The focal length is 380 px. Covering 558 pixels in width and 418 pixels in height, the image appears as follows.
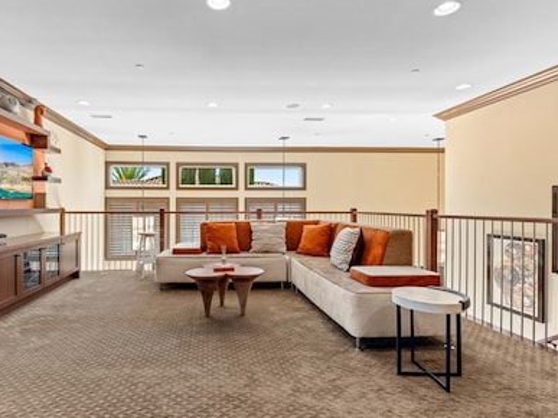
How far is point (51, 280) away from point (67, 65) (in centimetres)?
273

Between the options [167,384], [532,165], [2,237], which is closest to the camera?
[167,384]

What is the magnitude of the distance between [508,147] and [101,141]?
7.71 m

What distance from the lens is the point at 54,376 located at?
239 cm

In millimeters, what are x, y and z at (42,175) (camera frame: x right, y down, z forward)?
(-3387, -484, 5015)

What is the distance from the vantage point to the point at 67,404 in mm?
2067

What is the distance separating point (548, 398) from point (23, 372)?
131 inches

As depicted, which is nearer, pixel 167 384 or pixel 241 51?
pixel 167 384

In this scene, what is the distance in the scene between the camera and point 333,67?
4.31m

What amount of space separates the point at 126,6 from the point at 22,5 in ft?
2.58

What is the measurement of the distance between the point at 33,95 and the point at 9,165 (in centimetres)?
114

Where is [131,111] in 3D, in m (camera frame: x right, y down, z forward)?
(-2.39, -1.57, 5.86)

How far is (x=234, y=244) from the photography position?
5537 millimetres

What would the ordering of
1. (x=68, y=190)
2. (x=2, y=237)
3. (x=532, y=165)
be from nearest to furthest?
(x=2, y=237) → (x=532, y=165) → (x=68, y=190)

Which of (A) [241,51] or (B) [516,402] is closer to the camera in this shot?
(B) [516,402]

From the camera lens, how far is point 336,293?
3.53 m

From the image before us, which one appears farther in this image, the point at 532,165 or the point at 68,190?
the point at 68,190

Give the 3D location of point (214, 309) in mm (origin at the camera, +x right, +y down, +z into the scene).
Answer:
(-747, 1111, 4186)

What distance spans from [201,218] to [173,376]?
7.43 metres

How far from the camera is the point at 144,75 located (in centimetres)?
427

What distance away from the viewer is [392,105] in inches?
240

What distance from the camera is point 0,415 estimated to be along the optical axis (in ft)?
6.22

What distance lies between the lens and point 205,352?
294 centimetres
